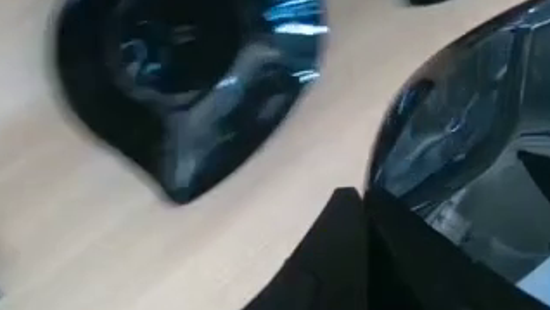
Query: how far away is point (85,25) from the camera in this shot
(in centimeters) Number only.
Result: 17.5
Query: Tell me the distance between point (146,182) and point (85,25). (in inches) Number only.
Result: 2.7
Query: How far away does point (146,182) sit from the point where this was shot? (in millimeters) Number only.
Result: 221
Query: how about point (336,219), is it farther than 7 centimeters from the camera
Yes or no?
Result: yes
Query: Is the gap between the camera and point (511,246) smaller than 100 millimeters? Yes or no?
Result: no
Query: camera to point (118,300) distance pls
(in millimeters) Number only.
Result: 239
